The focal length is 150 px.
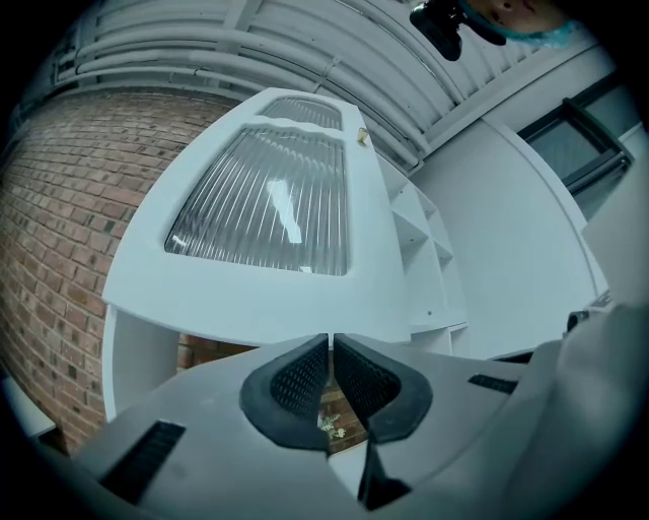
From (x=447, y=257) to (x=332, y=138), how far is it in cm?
75.6

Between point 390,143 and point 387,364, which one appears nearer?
point 387,364

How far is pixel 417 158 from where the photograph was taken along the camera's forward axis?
1.07 m

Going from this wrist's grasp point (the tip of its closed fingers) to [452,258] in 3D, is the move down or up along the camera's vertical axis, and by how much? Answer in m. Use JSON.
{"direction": "up", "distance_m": 0.055}

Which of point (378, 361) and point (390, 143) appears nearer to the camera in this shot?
point (378, 361)

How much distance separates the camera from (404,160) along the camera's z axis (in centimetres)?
110.4

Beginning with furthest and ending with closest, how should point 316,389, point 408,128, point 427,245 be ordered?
1. point 408,128
2. point 427,245
3. point 316,389

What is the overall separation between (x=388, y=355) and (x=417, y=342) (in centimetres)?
53.8

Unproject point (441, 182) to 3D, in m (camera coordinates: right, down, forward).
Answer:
(0.976, -0.651, 1.042)

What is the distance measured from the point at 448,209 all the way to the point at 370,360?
4.448 ft

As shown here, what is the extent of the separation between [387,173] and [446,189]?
831 millimetres

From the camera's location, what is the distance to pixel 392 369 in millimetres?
56

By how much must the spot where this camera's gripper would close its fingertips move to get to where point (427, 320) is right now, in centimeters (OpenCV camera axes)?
(32.8, 15.2, 32.7)

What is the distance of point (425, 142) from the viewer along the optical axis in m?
0.91

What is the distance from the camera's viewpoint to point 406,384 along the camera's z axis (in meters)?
0.04

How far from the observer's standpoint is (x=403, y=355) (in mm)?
65

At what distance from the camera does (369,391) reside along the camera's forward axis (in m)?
0.07

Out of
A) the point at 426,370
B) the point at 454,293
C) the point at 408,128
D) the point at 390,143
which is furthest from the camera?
the point at 390,143

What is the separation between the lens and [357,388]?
0.245ft

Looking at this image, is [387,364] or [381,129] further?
[381,129]

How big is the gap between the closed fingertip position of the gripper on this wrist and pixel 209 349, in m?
0.40

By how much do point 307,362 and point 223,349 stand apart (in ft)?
1.29

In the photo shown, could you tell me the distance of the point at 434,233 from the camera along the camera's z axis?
74.8 cm

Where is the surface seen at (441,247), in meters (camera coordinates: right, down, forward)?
(0.492, -0.050, 0.566)

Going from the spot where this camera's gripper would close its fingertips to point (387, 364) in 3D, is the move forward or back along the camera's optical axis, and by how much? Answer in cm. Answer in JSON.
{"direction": "back", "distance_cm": 4.9}

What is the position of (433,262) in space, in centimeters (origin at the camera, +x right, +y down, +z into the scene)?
(37.6, 1.3, 47.6)
